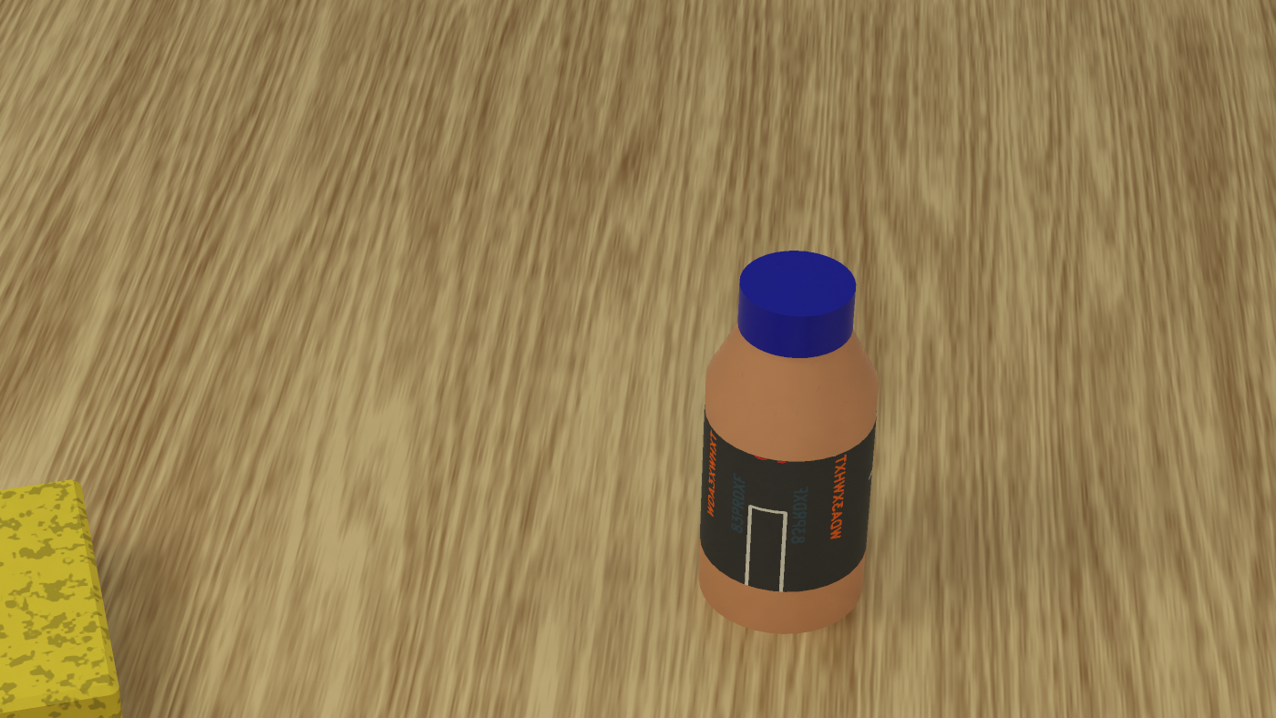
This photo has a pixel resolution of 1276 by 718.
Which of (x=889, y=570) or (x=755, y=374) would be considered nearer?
(x=755, y=374)

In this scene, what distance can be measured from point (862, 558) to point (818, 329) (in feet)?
0.269

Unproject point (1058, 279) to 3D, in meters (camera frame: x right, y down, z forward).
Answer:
(0.134, -0.025, 0.932)

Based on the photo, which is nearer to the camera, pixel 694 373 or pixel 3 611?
pixel 3 611

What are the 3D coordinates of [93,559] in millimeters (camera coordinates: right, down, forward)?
(-143, 53, 767)

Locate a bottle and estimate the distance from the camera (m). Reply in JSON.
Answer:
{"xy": [787, 450], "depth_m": 0.755}

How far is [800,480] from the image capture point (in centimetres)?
76.0

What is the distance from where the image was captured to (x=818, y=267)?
757 millimetres

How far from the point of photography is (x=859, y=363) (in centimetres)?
75.8

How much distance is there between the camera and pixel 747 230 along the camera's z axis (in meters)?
0.952

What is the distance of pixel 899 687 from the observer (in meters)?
0.775

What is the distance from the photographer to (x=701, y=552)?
0.799 metres

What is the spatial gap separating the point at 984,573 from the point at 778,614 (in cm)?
6.5

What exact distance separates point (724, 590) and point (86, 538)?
171mm

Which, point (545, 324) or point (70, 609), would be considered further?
point (545, 324)

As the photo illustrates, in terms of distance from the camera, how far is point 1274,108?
3.345 ft

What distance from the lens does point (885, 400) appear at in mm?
878

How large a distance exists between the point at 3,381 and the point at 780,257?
25.9 centimetres
